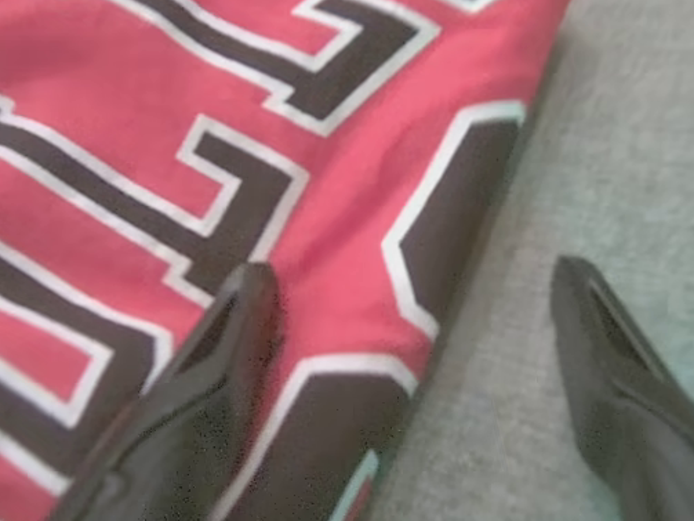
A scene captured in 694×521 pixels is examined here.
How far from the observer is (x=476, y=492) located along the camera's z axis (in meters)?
0.089

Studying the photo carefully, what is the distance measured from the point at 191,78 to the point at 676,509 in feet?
0.344

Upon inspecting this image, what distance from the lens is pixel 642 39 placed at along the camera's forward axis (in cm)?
11.9

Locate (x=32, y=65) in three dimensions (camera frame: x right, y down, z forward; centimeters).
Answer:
(-5.9, -3.7, 13.2)

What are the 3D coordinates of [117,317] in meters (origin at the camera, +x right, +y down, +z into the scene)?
(-0.035, 0.009, 0.110)

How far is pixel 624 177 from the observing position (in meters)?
0.105

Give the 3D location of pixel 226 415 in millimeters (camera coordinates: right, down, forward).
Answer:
(-15, 19, 87)

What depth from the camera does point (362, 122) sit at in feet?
0.387

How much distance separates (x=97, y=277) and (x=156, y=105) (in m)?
0.033

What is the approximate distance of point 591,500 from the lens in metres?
0.084

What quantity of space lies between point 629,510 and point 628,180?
52mm

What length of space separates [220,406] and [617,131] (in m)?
0.076

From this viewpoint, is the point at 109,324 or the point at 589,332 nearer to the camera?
the point at 589,332

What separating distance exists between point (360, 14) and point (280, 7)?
1.8cm

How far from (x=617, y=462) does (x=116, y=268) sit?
8.1 centimetres

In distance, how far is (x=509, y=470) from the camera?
89 mm

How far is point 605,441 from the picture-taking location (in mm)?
80

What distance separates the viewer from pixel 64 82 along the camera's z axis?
5.11 inches

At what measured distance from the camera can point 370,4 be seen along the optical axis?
126 mm
